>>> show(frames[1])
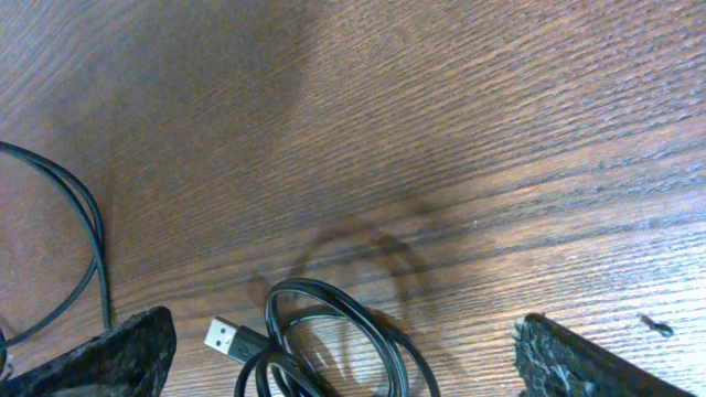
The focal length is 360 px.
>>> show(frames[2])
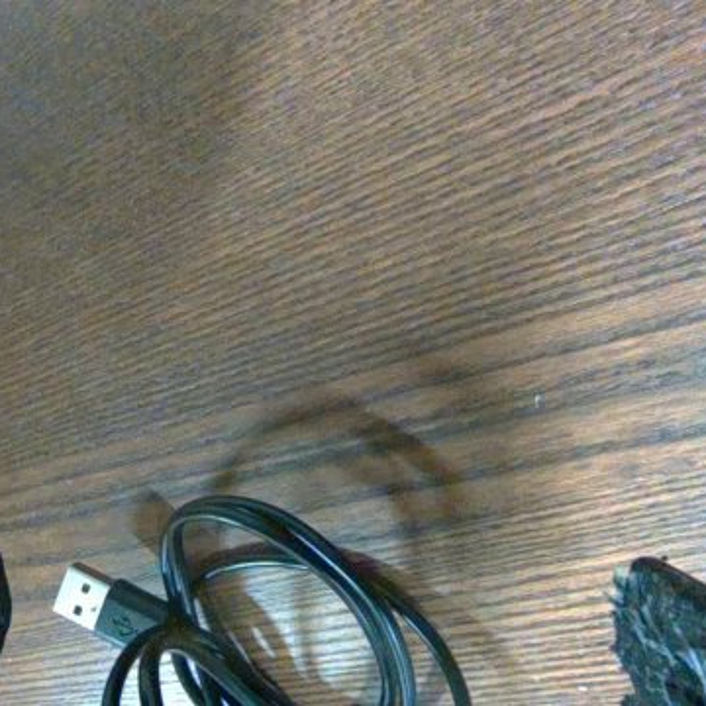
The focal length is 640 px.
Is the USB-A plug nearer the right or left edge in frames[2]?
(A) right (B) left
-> (B) left
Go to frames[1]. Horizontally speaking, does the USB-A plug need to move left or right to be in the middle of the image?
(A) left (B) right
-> (B) right
